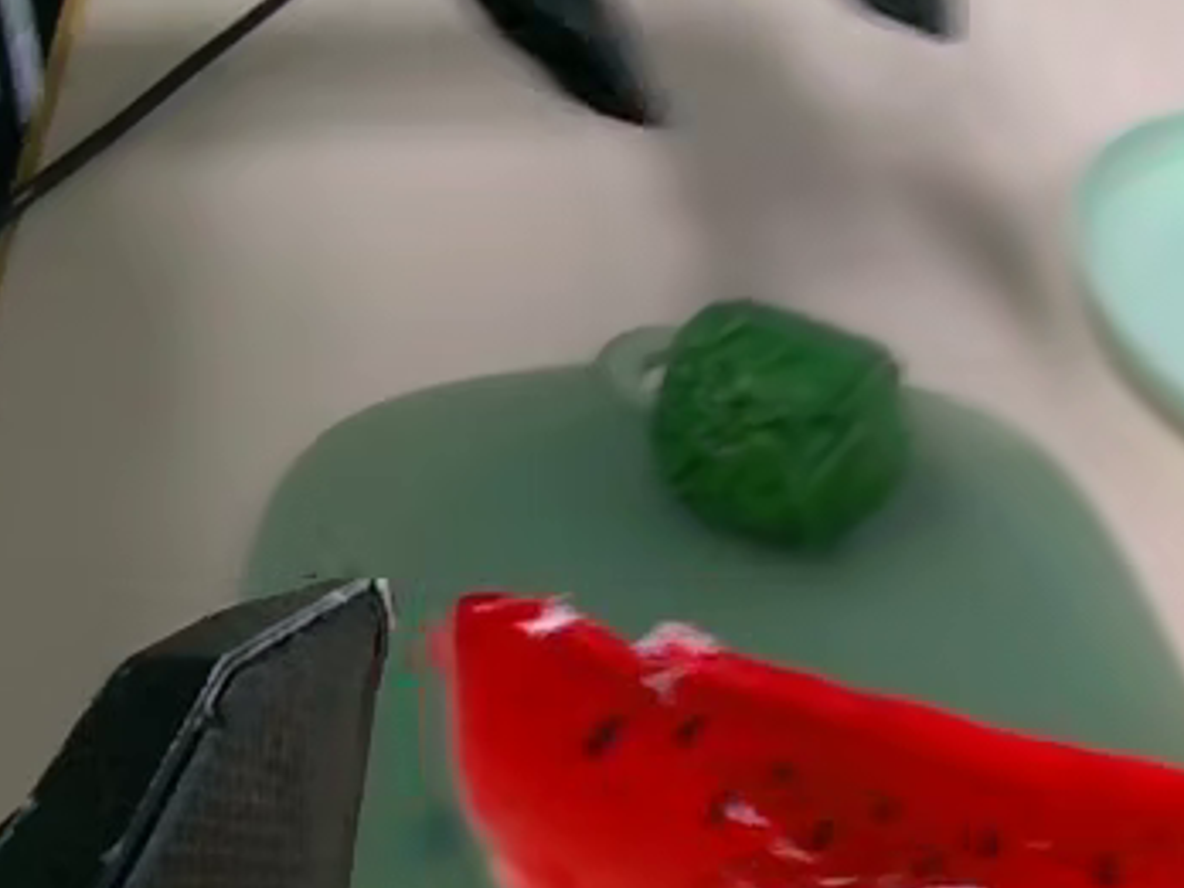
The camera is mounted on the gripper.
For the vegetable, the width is 0.057 meters.
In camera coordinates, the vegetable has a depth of 0.287 meters.
